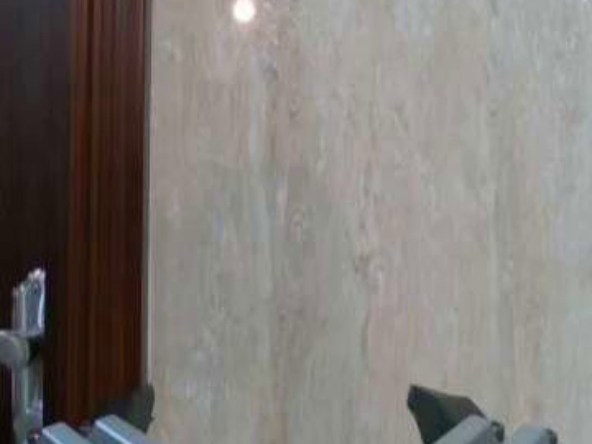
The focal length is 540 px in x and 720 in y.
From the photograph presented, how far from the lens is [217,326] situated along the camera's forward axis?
372mm

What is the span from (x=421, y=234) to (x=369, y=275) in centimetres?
4.3

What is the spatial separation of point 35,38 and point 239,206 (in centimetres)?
24.4

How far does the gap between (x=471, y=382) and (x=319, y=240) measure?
0.13 meters

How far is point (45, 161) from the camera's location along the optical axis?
46.3cm

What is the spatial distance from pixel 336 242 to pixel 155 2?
0.597 feet

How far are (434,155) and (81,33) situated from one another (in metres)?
0.26

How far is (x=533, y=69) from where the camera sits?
0.39 m

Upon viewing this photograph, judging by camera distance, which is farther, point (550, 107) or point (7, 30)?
point (7, 30)

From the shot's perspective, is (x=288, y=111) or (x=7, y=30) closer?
(x=288, y=111)

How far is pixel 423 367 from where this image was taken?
1.245ft

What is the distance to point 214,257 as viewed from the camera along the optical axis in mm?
374

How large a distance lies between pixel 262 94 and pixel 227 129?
0.100 feet

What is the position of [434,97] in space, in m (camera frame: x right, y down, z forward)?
(0.098, -0.066, 0.387)

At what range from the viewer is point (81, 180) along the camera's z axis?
358 millimetres

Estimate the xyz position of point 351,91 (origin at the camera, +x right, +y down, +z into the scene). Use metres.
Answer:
(0.039, -0.069, 0.383)

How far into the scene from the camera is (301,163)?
379 millimetres

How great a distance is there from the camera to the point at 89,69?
35.9cm

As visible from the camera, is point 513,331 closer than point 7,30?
Yes

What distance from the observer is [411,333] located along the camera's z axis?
380 mm

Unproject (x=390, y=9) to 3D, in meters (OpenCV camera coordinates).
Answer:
(0.067, -0.114, 0.387)
